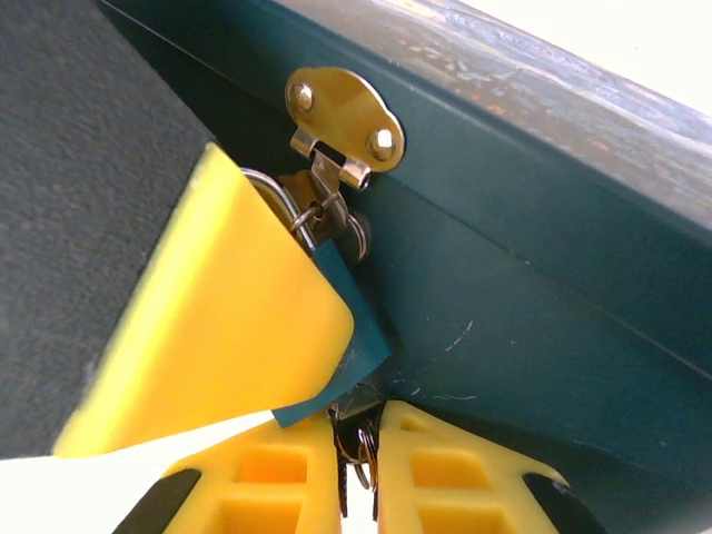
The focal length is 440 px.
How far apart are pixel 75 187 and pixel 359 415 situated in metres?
0.066

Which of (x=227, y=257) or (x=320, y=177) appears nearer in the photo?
(x=227, y=257)

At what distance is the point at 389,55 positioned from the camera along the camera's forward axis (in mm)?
66

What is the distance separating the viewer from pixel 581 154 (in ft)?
0.197

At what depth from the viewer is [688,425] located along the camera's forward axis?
69mm

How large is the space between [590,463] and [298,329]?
59 mm

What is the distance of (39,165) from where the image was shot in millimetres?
39

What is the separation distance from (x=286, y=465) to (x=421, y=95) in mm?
62

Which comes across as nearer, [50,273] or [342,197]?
[50,273]

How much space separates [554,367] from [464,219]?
0.101 ft

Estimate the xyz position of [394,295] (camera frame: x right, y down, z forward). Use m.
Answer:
(0.008, 0.005, 0.082)

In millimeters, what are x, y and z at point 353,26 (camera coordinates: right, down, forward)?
(0, -39, 71)

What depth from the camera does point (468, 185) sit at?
0.064 m

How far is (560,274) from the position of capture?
2.52 inches

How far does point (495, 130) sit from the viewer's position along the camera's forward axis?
60mm

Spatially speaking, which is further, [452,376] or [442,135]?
[452,376]

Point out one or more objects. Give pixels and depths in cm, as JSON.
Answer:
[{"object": "padlock", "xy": [354, 339], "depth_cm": 8.0}, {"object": "key", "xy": [362, 458], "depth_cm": 8.7}, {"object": "box", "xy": [534, 279], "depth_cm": 6.9}]

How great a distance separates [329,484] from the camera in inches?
2.43
